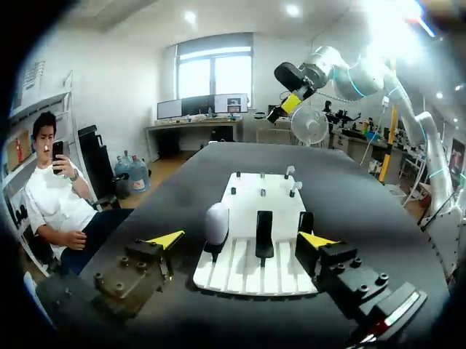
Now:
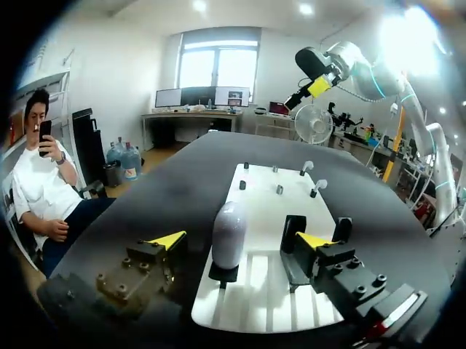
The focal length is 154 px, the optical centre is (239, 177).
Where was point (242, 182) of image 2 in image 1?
[232, 188]
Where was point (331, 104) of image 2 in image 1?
[327, 102]
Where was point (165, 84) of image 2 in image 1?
[165, 96]
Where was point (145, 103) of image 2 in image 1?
[147, 116]
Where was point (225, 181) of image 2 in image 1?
[221, 188]
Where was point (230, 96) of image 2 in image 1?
[229, 103]
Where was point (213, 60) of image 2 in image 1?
[209, 69]
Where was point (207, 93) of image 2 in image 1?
[207, 102]
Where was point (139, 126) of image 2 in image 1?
[143, 138]
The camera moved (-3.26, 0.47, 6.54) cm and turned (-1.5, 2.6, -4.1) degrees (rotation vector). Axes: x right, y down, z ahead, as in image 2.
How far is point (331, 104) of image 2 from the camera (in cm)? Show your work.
In image 1: (327, 102)
Lens distortion: too large to triangulate
Depth by eye ≈ 163.2 cm
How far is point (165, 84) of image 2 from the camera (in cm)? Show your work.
In image 1: (165, 96)
Lens distortion: too large to triangulate
Depth by eye ≈ 242.5 cm
